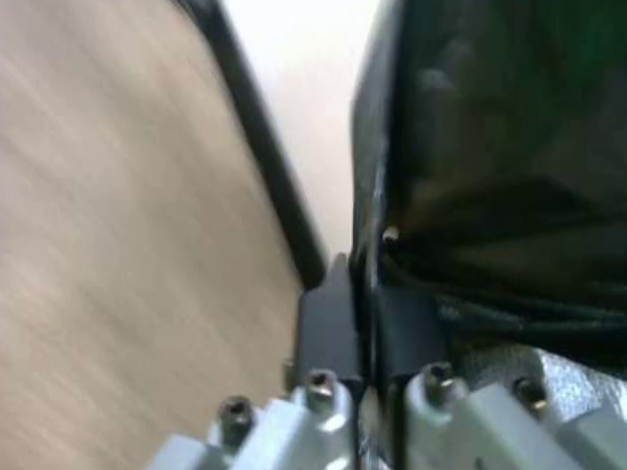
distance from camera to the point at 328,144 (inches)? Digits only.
26.8
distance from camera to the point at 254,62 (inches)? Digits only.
31.7
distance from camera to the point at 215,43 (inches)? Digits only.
32.8
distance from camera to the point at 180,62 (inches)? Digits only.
27.9
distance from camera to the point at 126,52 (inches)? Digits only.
23.9
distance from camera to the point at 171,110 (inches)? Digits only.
24.6
